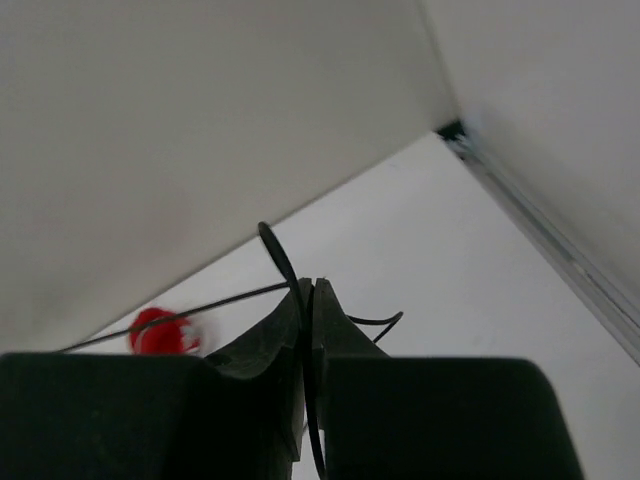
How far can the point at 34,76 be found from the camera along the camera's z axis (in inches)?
18.14

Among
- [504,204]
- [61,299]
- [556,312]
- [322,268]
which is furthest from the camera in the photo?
[61,299]

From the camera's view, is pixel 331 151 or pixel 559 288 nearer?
pixel 559 288

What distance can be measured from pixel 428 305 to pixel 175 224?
443 mm

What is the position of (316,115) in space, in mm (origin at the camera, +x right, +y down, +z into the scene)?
(-19, -186, 599)

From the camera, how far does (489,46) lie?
16.41 inches

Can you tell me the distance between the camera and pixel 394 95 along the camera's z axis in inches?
23.95

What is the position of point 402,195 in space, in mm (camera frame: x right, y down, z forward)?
(121, -68, 644)

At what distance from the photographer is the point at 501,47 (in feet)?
1.291

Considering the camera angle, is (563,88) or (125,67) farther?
(125,67)

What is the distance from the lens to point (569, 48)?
0.959ft

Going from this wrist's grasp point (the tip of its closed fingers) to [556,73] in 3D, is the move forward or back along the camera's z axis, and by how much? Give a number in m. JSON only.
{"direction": "forward", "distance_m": 0.180}

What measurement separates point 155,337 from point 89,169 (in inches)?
10.75

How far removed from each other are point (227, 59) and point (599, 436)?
0.588 meters

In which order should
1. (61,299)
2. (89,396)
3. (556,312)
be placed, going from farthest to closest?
1. (61,299)
2. (556,312)
3. (89,396)

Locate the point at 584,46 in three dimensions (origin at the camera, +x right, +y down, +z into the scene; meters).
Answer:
(0.182, -0.136, 0.276)

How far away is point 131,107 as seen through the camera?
516mm

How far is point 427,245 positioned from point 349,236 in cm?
13.4

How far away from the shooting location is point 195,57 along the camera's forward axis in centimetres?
49.2

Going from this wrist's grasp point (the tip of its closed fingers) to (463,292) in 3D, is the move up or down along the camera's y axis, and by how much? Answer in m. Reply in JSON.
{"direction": "down", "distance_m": 0.053}

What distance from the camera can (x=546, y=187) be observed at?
498 mm

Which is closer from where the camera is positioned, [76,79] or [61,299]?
[76,79]

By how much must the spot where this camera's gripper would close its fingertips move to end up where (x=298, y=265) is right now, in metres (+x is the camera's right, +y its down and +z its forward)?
(-0.045, 0.029, 0.515)

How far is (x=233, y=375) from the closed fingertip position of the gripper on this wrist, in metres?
0.107

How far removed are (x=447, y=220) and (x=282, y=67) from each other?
31.8 centimetres

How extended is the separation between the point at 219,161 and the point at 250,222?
0.476 feet

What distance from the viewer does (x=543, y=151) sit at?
44.5cm
